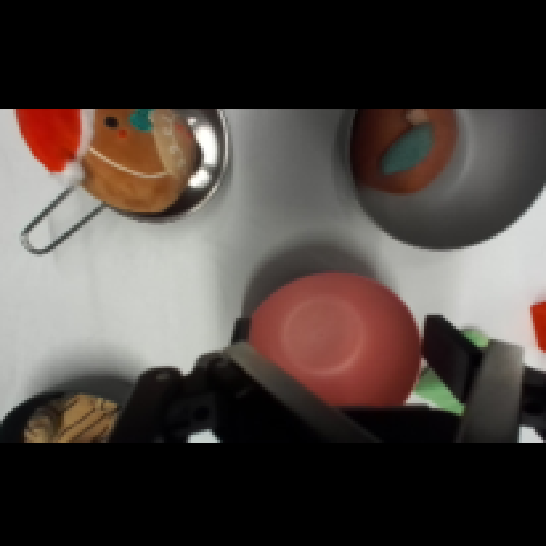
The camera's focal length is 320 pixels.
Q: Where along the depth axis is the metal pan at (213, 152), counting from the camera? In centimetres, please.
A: approximately 31.1 cm
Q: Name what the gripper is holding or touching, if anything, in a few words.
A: a pink bowl
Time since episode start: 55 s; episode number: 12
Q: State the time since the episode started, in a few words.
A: 55 seconds
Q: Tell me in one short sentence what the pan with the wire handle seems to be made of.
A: It seems to be made of shiny metal.
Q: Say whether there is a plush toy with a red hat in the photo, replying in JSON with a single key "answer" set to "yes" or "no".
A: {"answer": "yes"}
